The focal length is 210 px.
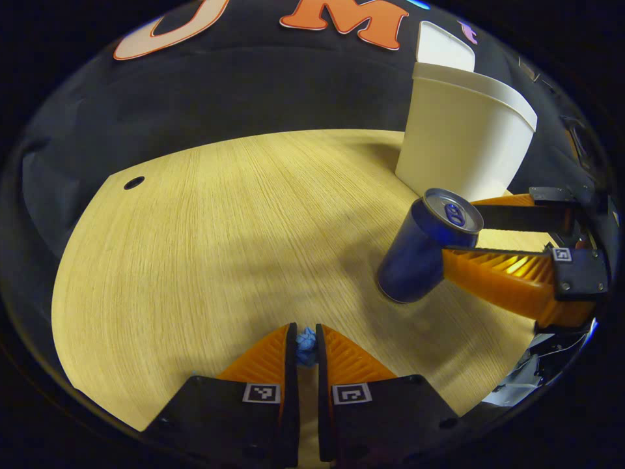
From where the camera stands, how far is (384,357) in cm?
14.2

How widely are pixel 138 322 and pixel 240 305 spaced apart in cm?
12.2

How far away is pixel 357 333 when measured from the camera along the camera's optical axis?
0.525 feet

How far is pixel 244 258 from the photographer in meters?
0.210

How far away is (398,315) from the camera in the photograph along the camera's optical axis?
0.171 meters

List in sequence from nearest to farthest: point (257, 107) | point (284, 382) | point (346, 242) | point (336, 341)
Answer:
point (284, 382), point (336, 341), point (346, 242), point (257, 107)

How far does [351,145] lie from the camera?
1.438 feet

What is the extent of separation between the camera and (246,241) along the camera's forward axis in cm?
22.6

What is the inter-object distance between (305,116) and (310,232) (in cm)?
38.7

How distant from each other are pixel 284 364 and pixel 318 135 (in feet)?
1.748

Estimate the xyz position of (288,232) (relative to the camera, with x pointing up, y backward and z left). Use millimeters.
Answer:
(2, -239, 27)

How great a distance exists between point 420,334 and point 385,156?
1.310 ft

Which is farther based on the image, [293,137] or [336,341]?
[293,137]

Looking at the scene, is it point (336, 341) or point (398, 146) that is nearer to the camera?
point (336, 341)

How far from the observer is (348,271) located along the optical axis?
0.677ft

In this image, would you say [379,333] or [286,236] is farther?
[286,236]

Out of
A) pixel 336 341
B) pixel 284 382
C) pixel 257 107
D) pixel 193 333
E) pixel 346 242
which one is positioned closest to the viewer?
pixel 284 382

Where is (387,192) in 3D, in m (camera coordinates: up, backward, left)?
(0.076, -0.311, -0.119)

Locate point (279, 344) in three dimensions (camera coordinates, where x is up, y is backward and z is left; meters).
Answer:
(-0.069, -0.100, 0.018)

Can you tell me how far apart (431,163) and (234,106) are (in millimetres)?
447

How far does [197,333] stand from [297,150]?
39.7 cm

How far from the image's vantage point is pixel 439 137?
0.231 m

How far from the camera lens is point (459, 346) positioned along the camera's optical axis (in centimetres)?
14.4
